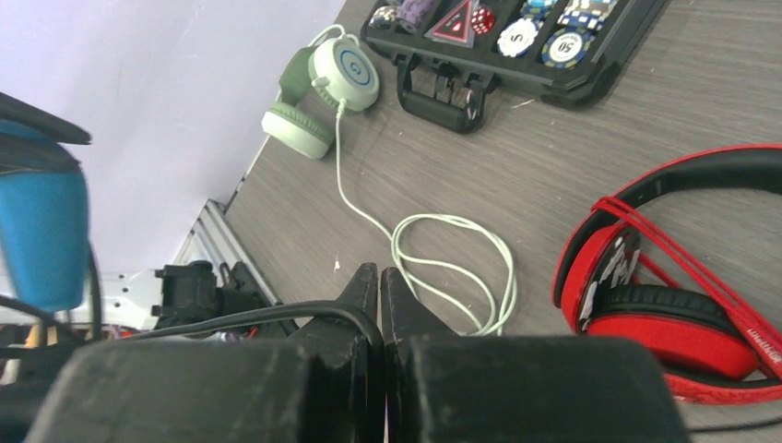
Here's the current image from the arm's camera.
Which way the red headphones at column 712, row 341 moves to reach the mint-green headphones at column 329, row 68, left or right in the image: left.
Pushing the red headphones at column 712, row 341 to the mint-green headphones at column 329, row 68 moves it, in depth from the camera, farther
